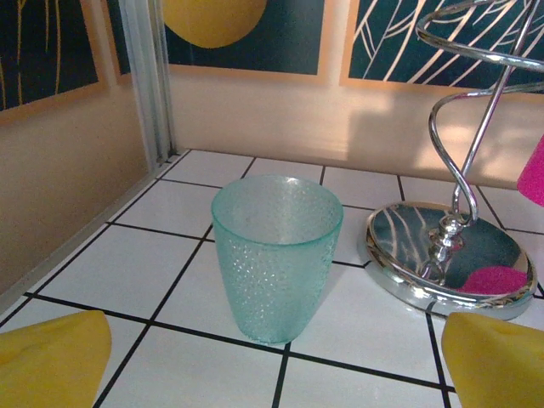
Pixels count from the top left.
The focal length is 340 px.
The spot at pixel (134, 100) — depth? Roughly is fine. Somewhere near 465 millimeters.
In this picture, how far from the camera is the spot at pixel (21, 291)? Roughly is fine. The spot at pixel (21, 291) sits about 273 millimeters away.
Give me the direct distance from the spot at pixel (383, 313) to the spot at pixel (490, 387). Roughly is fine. About 188 millimeters apart.
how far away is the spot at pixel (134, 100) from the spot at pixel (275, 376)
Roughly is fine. approx 407 millimeters
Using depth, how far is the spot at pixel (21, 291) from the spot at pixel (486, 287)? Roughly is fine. Best guess: 371 millimeters.
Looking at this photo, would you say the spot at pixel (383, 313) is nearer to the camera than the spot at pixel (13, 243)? yes
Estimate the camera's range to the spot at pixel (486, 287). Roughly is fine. Around 257 millimeters.
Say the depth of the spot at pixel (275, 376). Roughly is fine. Roughly 210 millimeters from the viewpoint.
